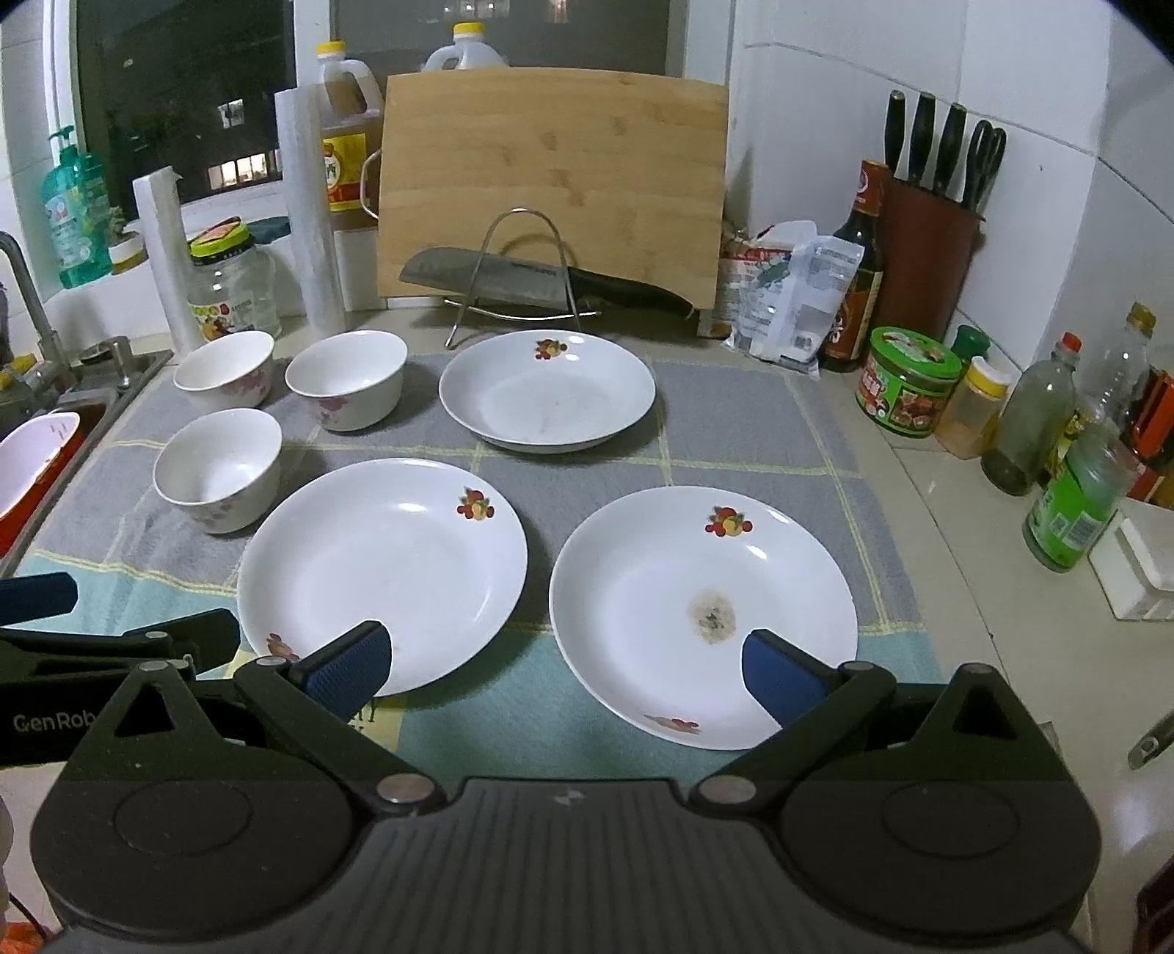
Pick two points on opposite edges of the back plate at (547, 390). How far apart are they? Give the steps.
Physical size ≈ 17.8 cm
Edges: (439, 392), (656, 392)
Size in pixels = 656 − 439 = 217 px
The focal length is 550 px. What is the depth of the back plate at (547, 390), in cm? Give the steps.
Distance = focal length × physical size / size in pixels = 550 × 17.8 / 217 = 45.1 cm
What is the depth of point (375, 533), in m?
0.349
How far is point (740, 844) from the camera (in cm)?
4.7
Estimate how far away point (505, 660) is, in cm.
29.4
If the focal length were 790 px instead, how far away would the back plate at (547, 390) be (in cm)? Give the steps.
Distance = focal length × physical size / size in pixels = 790 × 17.8 / 217 = 64.8 cm
